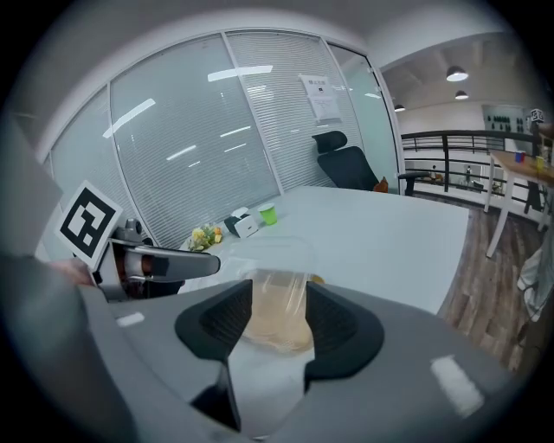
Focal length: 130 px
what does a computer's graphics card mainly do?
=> it mainly renders the images and video that get shown on the screen.
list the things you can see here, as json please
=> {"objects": ["gripper jaws", "clear plastic cup", "white table", "green cup", "yellow and orange flowers", "black and white square marker", "black office chair", "glass partition with blinds", "papers on the glass", "black railing", "wooden floor", "ceiling lights"]}
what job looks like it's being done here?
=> it looks like a clear plastic cup-like item is being picked up or moved with a gripper at the table.
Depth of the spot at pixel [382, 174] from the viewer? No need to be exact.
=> 1.45 m
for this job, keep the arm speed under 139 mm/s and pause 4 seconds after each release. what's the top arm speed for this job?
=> the arm speed should stay under 139 mm/s.
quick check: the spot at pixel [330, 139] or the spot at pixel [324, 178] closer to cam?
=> the spot at pixel [330, 139]
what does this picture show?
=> a gripper holds a clear plastic cup-like item over a white table in an office with glass partitions, with a green cup and some flowers further back on the table.
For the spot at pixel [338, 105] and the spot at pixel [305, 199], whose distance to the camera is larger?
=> the spot at pixel [338, 105]
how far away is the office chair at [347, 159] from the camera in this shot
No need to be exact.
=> 0.91 m
